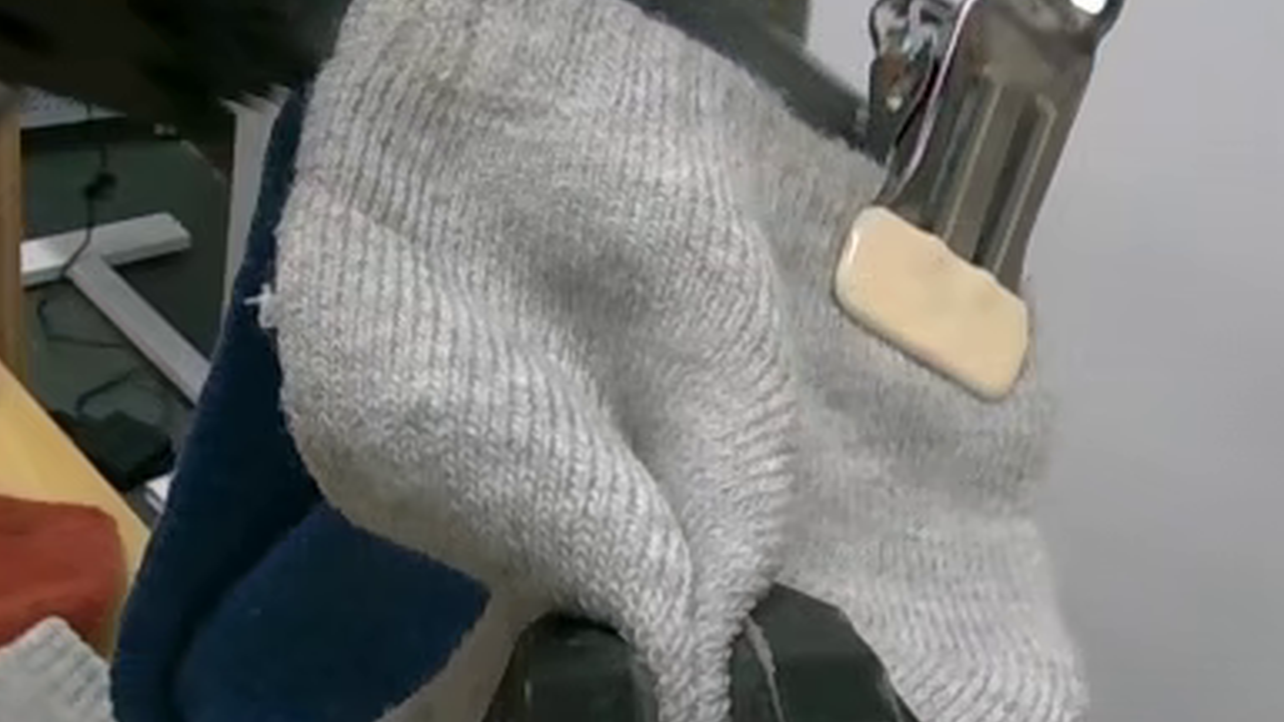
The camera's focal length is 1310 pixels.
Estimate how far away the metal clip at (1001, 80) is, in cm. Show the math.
True size ≈ 1.4 cm
Opposite edges: (944, 59), (1075, 109)
Size in the image = √((1075 − 944)² + (109 − 59)²) = 140 px
Depth = focal length × true size ÷ size in the image = 1310 × 1.4 ÷ 140 = 13.1 cm
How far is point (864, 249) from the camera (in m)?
0.122
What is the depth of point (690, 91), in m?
0.113
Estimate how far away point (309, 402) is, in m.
0.094
